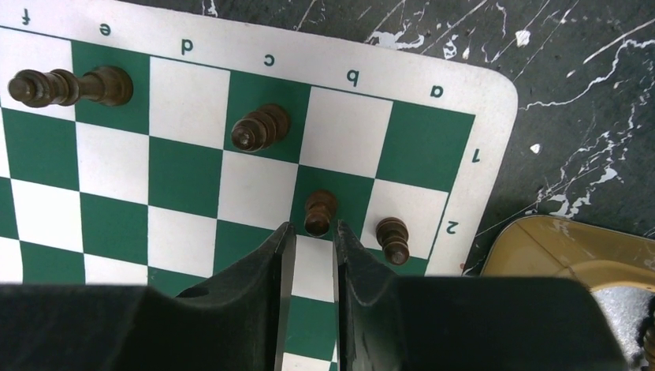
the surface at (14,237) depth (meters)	0.189
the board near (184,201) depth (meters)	0.174
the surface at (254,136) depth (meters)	0.122
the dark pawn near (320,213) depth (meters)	0.147
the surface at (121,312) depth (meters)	0.034
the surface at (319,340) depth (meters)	0.195
